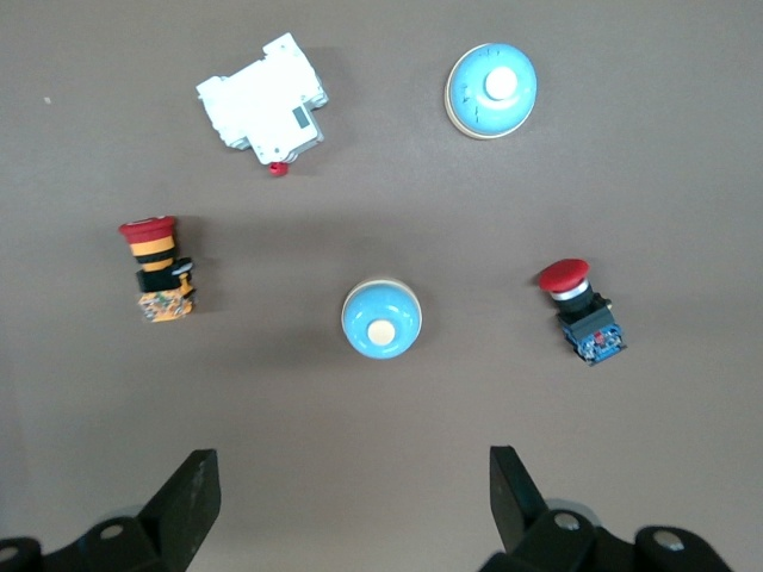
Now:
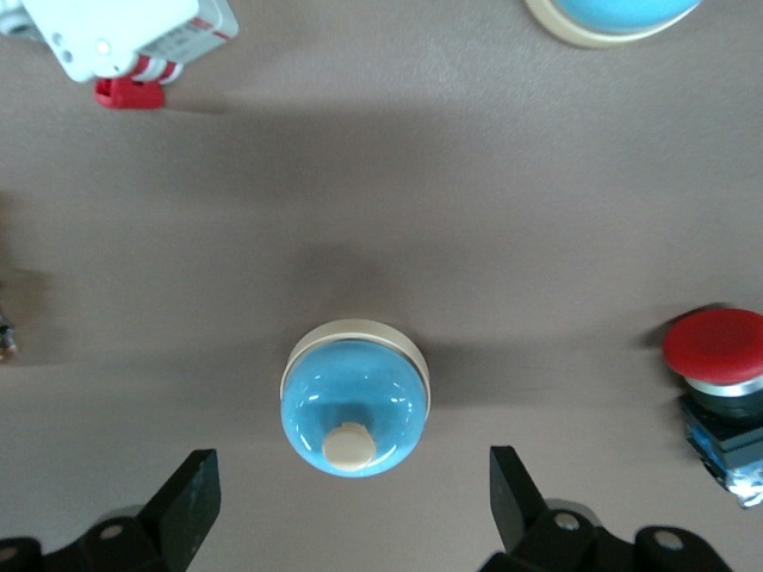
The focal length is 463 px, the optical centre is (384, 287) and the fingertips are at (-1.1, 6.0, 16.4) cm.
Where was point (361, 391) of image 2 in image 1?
[385, 309]
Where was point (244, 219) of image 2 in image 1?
[323, 227]
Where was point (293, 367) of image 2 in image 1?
[349, 301]
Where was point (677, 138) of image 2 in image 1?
[530, 177]
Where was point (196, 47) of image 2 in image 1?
[306, 146]
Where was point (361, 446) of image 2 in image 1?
[387, 331]
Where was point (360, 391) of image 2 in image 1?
[384, 309]
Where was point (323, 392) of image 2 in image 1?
[365, 310]
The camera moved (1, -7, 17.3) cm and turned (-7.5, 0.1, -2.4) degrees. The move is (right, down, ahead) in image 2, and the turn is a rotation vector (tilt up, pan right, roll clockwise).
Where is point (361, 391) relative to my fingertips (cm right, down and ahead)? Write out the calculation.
Same point in image 1: (385, 309)
Lens distortion: small
With the camera's turn undone = (385, 309) rotated by (7.5, -0.1, 2.4) degrees = (385, 248)
Shift in y = 248 - 391 = -143 px
Pixels from centre = 248 - 287 = -39 px
Depth = (focal length × move down - pixels from centre × move ahead) / shift = (463 × (-7) - (-39) × 17.3) / (-143) = (-3241 - (-674.7)) / (-143) = -2566.3 / (-143) = 17.9 cm
Right of the camera = (x - centre x) × depth / focal length = (361 - 384) × 17.9 / 463 = -0.9 cm
Down from the camera = (y - centre y) × depth / focal length = (391 - 287) × 17.9 / 463 = 4.0 cm
Offset = (right, down, depth) - fingertips = (-0.9, 4.0, 17.9) - (-1.1, 6.0, 16.4) = (0.2, -2.0, 1.5) cm
Would closing now pinch that exact spot? no
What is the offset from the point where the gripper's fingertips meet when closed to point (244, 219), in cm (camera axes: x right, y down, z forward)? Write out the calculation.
Same point in image 1: (323, 227)
Lens distortion: small
With the camera's turn undone = (323, 227) rotated by (7.5, -0.1, 2.4) degrees = (324, 161)
Shift in x = 324 - 244 = 80 px
Pixels from centre = 324 - 384 = -60 px
Depth = (focal length × move right - pixels from centre × move ahead) / shift = (463 × 1 - (-60) × 17.3) / 80 = (463 - (-1038)) / 80 = 1501 / 80 = 18.8 cm
Right of the camera = (x - centre x) × depth / focal length = (244 - 384) × 18.8 / 463 = -5.7 cm
Down from the camera = (y - centre y) × depth / focal length = (219 - 287) × 18.8 / 463 = -2.8 cm
Offset = (right, down, depth) - fingertips = (-5.7, -2.8, 18.8) - (-1.1, 6.0, 16.4) = (-4.6, -8.8, 2.4) cm
Would closing now pinch that exact spot? no
